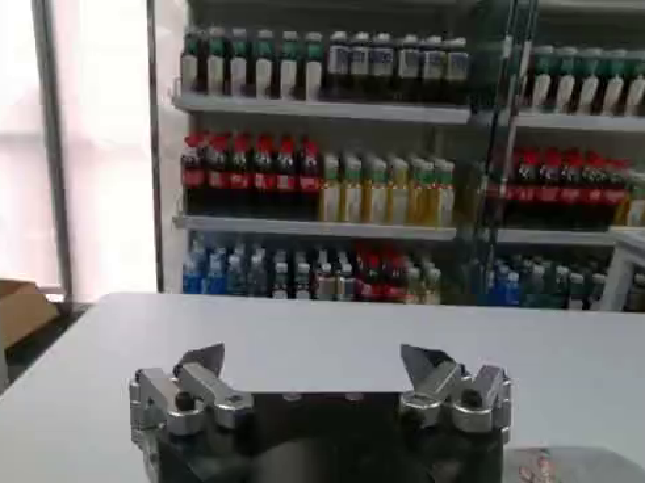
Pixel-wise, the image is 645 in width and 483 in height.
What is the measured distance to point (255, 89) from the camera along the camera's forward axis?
1294mm

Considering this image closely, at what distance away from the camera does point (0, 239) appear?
6.198 feet

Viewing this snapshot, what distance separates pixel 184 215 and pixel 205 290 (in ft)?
0.827

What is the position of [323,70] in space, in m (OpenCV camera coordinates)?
(0.001, -0.510, 1.299)

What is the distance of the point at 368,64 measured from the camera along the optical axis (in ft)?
4.256

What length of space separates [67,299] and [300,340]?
1.868 metres

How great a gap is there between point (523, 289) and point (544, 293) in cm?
7.1

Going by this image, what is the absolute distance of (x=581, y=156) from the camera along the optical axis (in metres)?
1.534

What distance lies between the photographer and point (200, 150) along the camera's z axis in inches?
51.68

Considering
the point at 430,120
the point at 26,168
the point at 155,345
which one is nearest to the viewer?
the point at 155,345

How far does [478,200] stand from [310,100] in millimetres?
571

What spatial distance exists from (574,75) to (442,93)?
38.6 centimetres

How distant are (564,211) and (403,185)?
53.7 centimetres

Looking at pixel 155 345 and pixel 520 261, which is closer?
pixel 155 345

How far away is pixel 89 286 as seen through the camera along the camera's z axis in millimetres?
1971

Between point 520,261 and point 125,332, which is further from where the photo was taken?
point 520,261

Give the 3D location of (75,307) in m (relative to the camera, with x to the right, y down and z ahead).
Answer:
(-1.181, 0.317, 1.975)

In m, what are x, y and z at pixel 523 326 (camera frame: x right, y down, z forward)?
(0.271, 0.115, 0.607)

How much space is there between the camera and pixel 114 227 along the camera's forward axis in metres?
1.906

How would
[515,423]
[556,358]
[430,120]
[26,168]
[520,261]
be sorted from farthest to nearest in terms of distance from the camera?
[26,168]
[520,261]
[430,120]
[556,358]
[515,423]

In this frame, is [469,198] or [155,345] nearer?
[155,345]

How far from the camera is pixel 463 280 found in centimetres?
137.3

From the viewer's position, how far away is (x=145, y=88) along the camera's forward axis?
175.1cm
